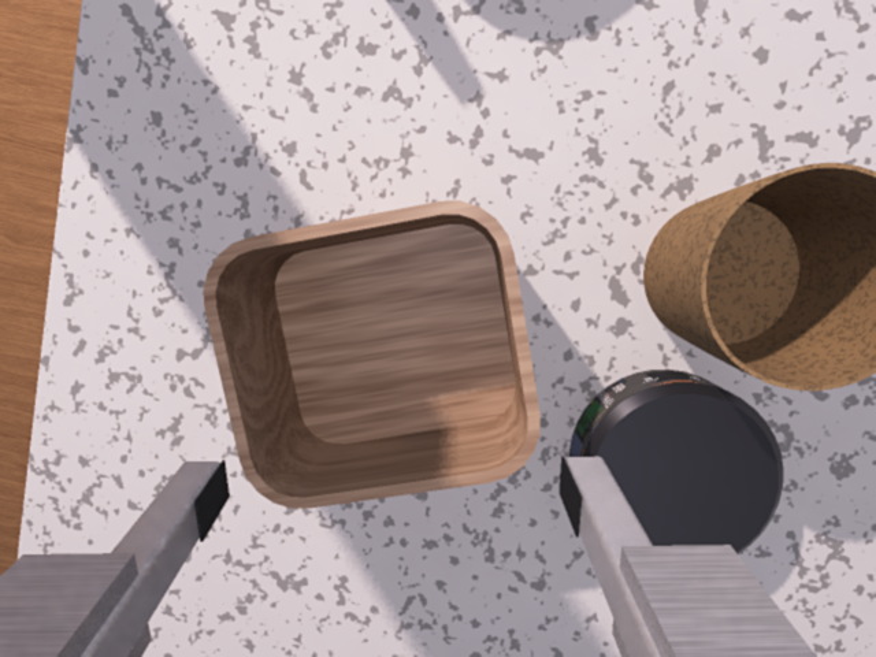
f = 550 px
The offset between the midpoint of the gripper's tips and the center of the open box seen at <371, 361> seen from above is 2.5 cm.
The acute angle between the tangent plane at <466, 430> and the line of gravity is 2°.
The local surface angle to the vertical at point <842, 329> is 3°.
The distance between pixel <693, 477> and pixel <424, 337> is 13.1 cm.
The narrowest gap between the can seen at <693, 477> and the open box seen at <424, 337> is 2.8 cm.
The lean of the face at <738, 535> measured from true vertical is 90°.
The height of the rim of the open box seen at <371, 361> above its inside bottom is 6.1 cm.
